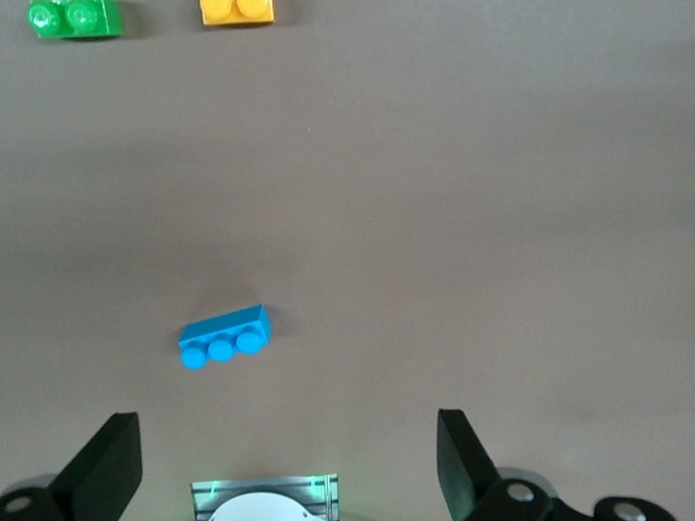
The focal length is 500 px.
(1) If this photo were printed on thin paper and held up to a light, would the green brick located at (57, 17) look to the left or right of the block located at (243, 331) when seen from the back? Format: JSON
Solution: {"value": "right"}
(2) Scanning this photo from top to bottom, which of the green brick located at (57, 17) or the block located at (243, 331) do you reach last? Format: JSON
Solution: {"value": "the block"}
